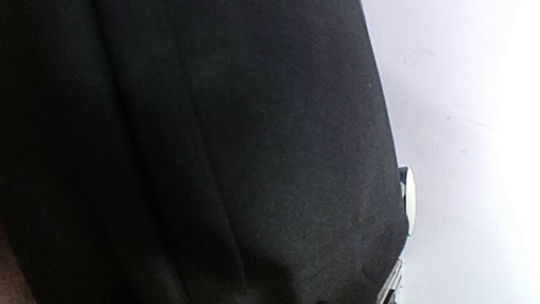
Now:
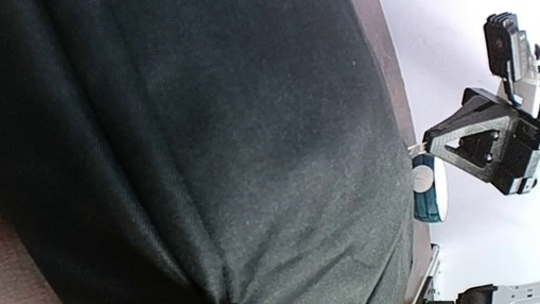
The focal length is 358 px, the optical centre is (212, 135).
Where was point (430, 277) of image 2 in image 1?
[392, 290]
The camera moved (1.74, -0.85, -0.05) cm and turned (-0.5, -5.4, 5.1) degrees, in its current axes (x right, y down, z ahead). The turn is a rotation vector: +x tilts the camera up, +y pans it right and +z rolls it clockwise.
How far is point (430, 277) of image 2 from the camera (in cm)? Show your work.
Match in image 1: (392, 290)
Lens distortion: too large to triangulate
Depth by eye: about 58.1 cm
